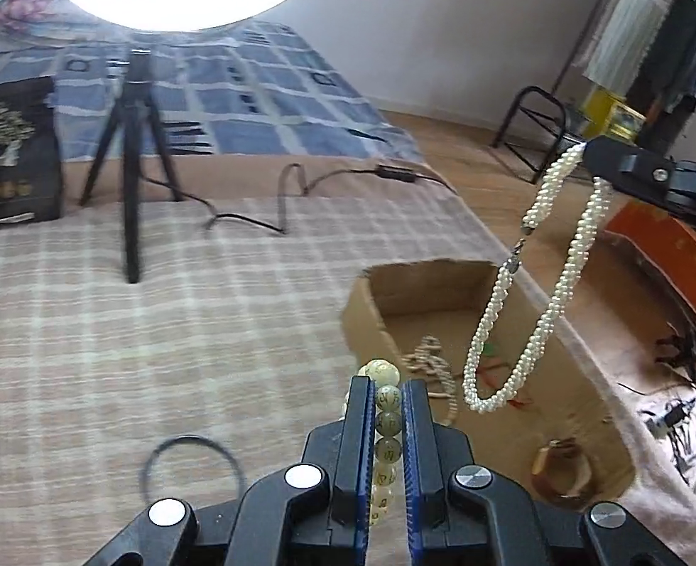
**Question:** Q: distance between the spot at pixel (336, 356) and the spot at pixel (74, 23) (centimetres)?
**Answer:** About 98.8 centimetres, straight-line.

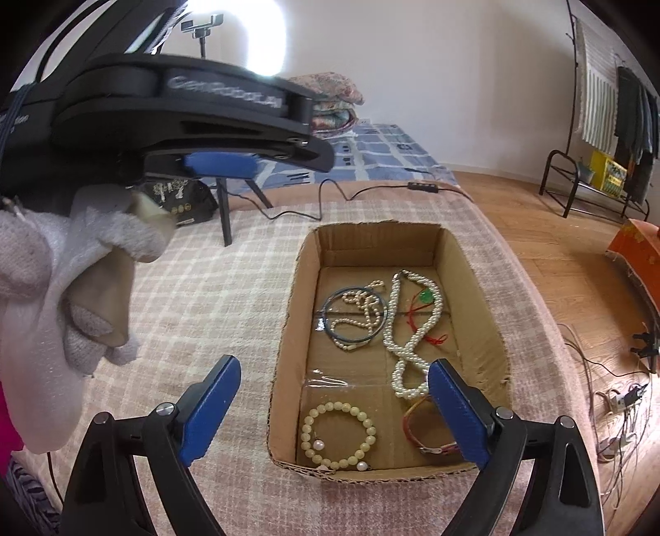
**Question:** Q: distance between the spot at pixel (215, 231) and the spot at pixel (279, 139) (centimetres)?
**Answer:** About 43.4 centimetres, straight-line.

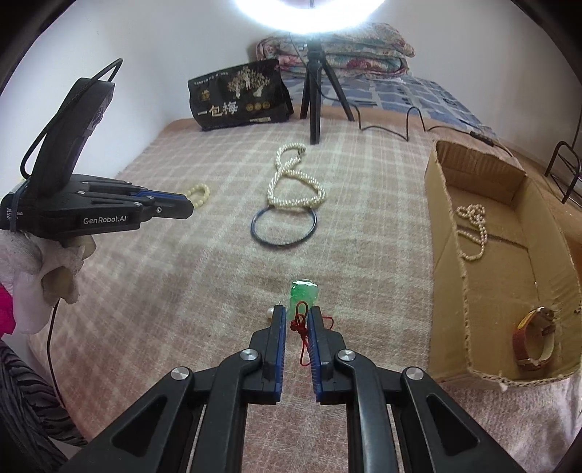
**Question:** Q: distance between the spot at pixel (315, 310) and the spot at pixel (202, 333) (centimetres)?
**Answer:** About 11.9 centimetres, straight-line.

